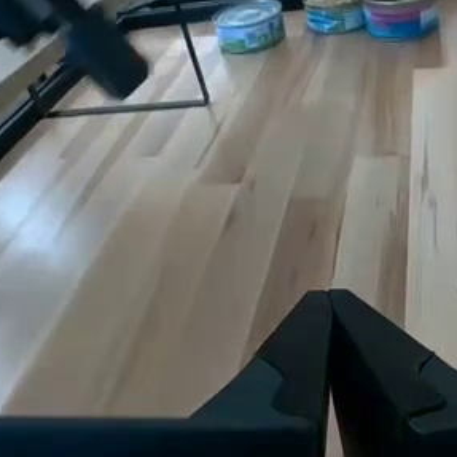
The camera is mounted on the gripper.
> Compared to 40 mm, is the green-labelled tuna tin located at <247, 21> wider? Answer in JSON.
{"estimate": true}
